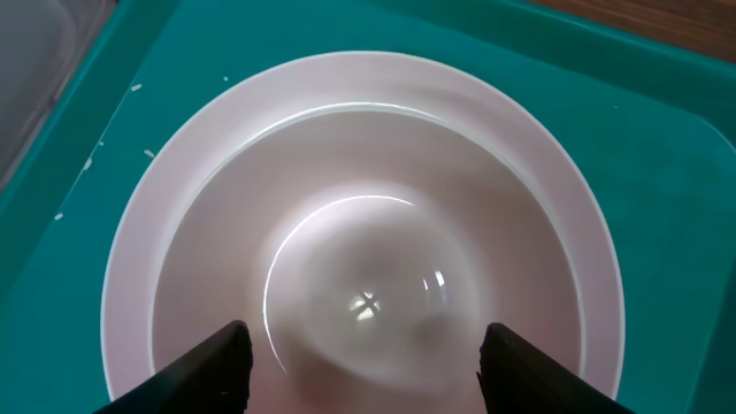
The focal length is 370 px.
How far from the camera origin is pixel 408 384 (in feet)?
0.46

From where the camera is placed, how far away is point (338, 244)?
0.504 ft

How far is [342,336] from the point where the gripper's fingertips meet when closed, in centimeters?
5.4

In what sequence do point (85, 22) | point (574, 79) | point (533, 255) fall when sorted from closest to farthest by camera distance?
point (533, 255)
point (574, 79)
point (85, 22)

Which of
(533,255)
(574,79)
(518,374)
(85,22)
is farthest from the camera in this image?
(85,22)

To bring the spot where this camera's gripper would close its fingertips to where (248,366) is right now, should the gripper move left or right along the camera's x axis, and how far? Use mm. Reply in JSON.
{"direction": "left", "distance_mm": 30}

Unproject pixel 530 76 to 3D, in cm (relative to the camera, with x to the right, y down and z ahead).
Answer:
(7.3, -5.7, 16.3)

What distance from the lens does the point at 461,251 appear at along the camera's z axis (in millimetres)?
148

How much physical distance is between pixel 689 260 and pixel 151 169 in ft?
0.70

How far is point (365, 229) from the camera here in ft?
0.51

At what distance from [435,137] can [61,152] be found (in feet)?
0.56

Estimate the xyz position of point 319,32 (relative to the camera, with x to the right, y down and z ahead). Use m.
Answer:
(-0.022, -0.083, 0.178)

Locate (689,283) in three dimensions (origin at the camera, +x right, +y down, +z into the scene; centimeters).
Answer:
(12.3, 3.0, 14.0)

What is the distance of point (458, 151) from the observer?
14.9cm

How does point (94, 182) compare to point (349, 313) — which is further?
point (94, 182)

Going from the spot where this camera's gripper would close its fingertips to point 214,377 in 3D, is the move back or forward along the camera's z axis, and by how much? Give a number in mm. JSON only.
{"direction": "back", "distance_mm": 21}

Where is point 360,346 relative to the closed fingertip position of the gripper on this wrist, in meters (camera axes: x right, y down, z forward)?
(-0.001, 0.020, 0.049)

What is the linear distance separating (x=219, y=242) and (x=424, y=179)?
89mm

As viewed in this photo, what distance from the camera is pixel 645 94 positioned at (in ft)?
0.51

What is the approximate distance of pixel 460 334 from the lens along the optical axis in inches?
5.56

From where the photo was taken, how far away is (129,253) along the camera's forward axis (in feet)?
0.47

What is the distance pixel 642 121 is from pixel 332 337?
155mm

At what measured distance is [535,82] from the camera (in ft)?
0.53

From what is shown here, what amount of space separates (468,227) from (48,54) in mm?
223

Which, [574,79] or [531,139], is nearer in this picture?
[531,139]

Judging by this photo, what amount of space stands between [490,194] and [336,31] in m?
0.11

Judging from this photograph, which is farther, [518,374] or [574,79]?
[574,79]
